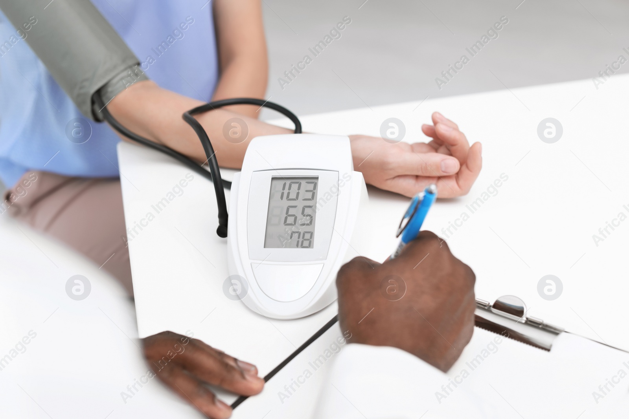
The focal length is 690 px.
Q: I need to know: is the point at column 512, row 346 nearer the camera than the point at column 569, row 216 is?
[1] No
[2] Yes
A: 2
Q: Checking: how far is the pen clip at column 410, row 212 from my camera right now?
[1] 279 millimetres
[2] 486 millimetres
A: 2
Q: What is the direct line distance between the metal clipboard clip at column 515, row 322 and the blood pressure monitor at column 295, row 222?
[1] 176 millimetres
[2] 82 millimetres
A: 1
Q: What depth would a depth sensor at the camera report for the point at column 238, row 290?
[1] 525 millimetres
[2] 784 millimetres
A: 1
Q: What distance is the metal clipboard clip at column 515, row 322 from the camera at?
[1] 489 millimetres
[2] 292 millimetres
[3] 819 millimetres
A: 1
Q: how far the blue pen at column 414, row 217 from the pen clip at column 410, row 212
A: 7 millimetres
